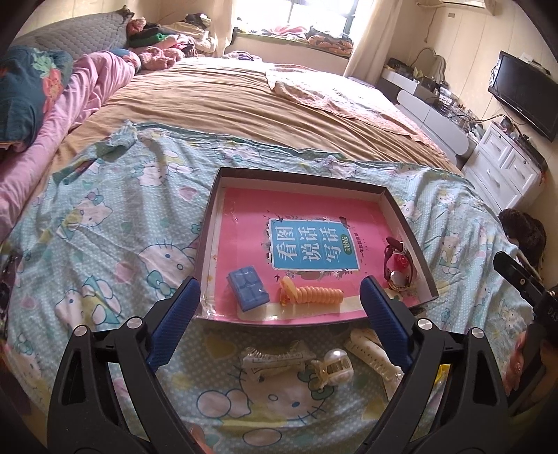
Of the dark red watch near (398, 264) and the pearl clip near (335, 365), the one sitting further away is the dark red watch.
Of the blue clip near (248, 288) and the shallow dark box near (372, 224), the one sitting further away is the shallow dark box.
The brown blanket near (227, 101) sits 23.6in from the camera.
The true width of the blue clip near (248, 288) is 1.2in.
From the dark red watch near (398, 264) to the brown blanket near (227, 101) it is 25.6in.
